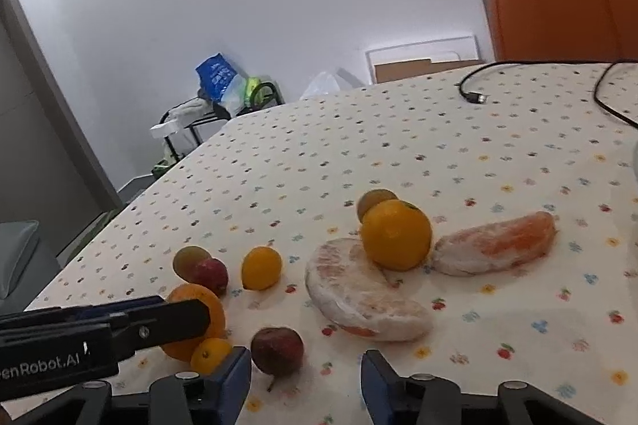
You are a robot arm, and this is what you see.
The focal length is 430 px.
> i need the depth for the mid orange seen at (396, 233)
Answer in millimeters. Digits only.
215
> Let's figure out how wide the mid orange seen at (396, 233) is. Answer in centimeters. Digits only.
3.9
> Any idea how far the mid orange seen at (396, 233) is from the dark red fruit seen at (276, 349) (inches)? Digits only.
3.3
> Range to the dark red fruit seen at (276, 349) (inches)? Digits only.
7.6
